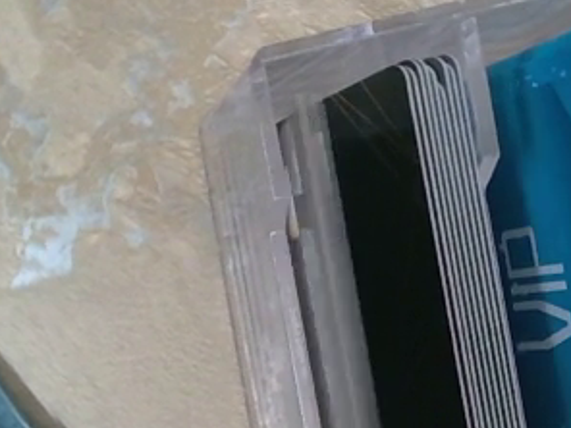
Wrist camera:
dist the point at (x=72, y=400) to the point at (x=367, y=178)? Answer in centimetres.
8.8 centimetres
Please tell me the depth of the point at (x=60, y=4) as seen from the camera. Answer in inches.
6.8 inches
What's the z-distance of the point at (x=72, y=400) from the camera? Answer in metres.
0.167 metres
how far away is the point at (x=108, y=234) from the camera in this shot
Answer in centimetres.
16.8 centimetres
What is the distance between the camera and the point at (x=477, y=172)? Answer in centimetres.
11.2 centimetres
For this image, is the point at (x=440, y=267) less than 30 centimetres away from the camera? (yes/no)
yes
